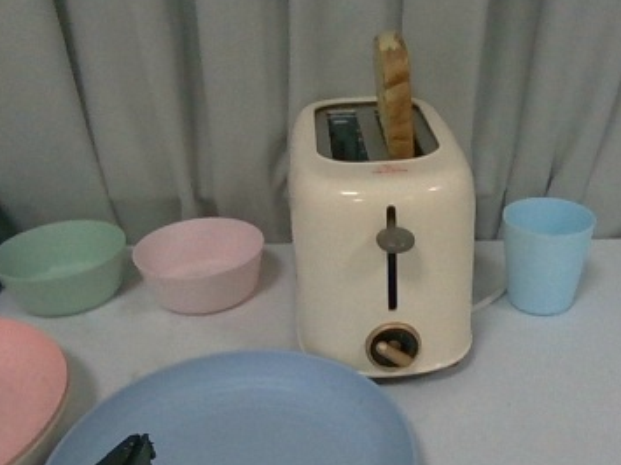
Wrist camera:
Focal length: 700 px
Still short of the blue plate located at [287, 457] after the jaws advance 5 in straight ahead? Yes or no?
yes
Still short of the toaster after the jaws advance 27 in straight ahead? Yes or no?
no
What horizontal-and-vertical displacement aligns the gripper with the blue plate? [inches]
2.0 left; 10.1 down
